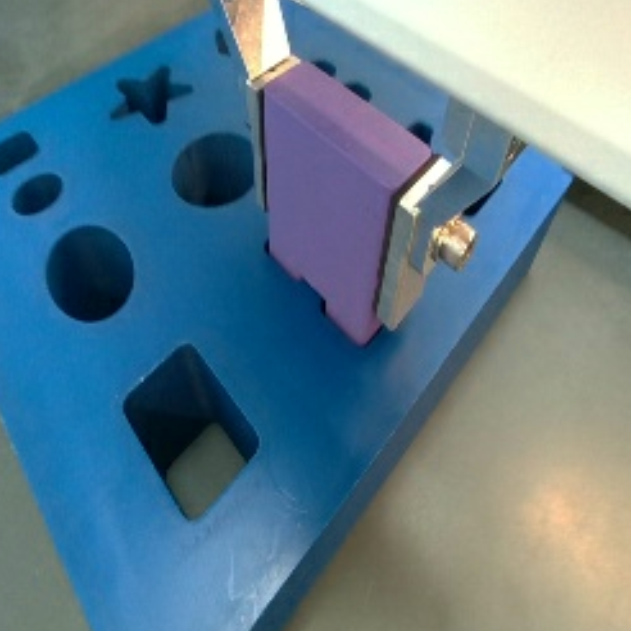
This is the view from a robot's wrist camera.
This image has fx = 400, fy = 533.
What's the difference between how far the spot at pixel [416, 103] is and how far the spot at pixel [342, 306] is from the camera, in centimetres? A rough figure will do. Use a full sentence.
The camera's distance to the spot at pixel [416, 103] is greater than its distance to the spot at pixel [342, 306] by 7cm.
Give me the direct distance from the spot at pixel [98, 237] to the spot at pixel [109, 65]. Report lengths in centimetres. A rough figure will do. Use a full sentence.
Taking depth into account, the spot at pixel [98, 237] and the spot at pixel [109, 65] are 11cm apart.
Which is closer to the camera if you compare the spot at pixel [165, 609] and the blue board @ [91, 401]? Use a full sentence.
Looking at the spot at pixel [165, 609] and the blue board @ [91, 401], what sits nearer the lens is the spot at pixel [165, 609].
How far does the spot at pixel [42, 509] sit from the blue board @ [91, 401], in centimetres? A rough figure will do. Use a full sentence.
From the blue board @ [91, 401] to the spot at pixel [42, 509] it is 3cm.
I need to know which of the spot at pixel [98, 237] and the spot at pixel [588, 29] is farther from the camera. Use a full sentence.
For the spot at pixel [98, 237] versus the spot at pixel [588, 29], the deeper object is the spot at pixel [98, 237].
